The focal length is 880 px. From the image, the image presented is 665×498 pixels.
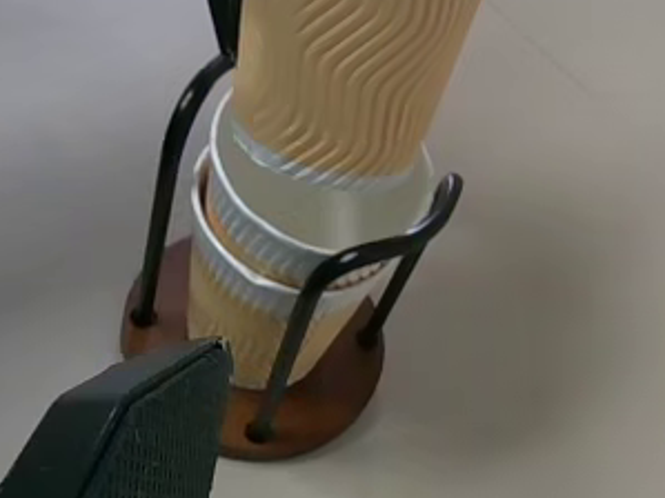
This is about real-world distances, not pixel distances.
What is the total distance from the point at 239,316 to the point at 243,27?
0.10 m

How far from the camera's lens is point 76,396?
0.08 m

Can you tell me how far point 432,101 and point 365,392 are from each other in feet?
0.50

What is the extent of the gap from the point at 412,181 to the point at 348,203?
23mm

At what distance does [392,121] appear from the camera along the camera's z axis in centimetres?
24.4

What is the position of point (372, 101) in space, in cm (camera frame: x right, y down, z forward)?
(1.1, -4.0, 23.7)

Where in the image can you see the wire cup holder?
(312, 403)

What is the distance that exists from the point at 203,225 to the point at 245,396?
3.26 inches

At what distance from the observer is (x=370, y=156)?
251 millimetres

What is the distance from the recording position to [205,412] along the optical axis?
9.9 cm

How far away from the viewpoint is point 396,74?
232 millimetres

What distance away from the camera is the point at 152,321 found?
35.1cm

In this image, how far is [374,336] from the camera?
367 millimetres

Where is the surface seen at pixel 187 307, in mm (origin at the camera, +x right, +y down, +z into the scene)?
(-56, 24, 357)

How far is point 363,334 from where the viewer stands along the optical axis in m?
0.37
